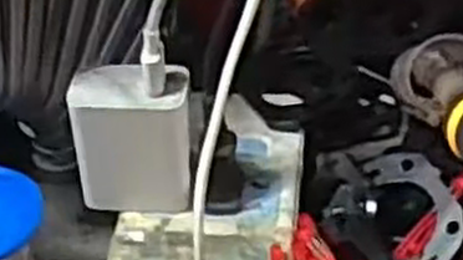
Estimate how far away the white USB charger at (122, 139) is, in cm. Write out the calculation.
Endpoints: (130, 64), (130, 212)
Real span ≈ 6.0 cm
Span in the image = 212 - 64 = 148 px
Focal length ≈ 1000 px
Distance = focal length * real span / span in the image = 1000 * 6.0 / 148 = 40.5 cm
